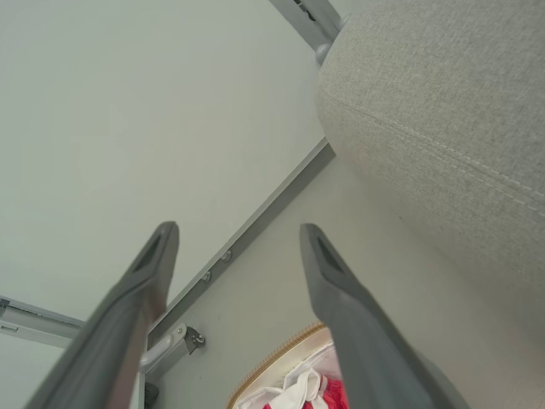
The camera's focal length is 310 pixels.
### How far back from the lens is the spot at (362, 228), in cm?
65.1cm

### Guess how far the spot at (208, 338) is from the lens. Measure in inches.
32.6in

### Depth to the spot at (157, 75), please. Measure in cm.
57.3cm

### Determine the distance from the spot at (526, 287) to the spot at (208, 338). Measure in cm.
77.5cm

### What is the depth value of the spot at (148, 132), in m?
0.622m

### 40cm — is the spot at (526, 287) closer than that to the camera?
yes

